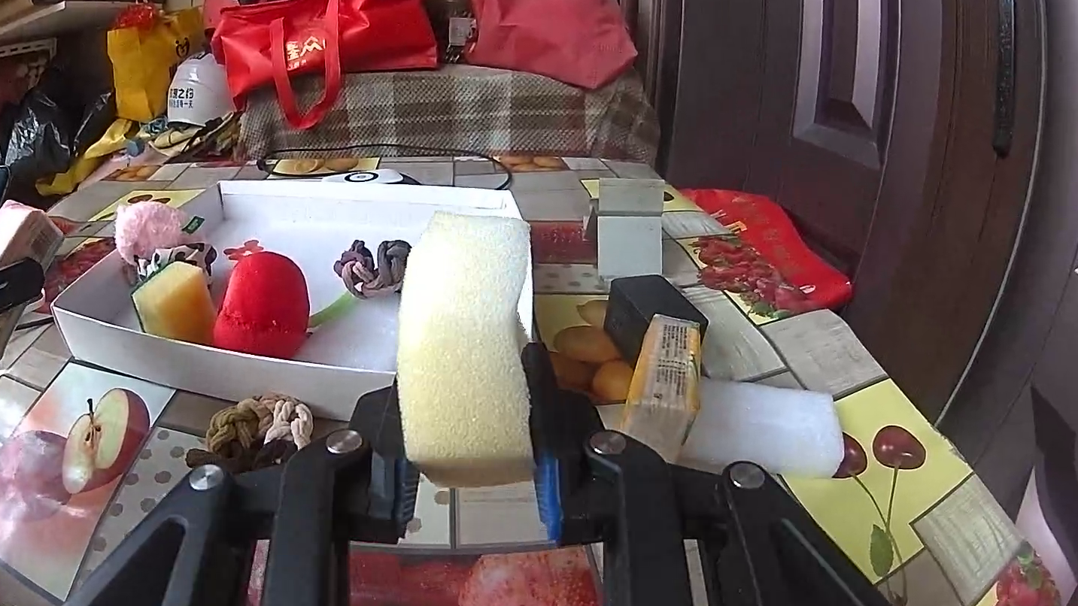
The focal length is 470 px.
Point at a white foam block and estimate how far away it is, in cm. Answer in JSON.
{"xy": [779, 428], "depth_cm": 17.7}
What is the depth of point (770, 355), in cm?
25.1
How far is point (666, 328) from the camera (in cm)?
21.1
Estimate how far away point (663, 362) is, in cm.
18.6
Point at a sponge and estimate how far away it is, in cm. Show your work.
Location: (462, 384)
Opposite edges: (397, 350), (521, 348)
Apparent size = √((521 − 397)² + (350 − 348)²) = 124 px
Physical size ≈ 2.4 cm
Distance from the camera = focal length × physical size / apparent size = 470 × 2.4 / 124 = 9.1 cm
